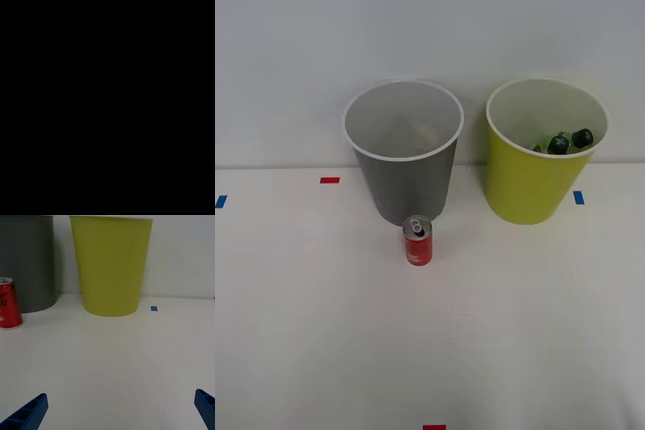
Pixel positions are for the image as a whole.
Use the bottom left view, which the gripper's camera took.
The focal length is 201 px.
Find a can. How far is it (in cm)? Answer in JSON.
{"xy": [9, 304], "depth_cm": 42.8}
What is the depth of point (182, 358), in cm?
38.2
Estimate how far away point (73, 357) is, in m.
0.372
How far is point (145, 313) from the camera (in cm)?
56.3
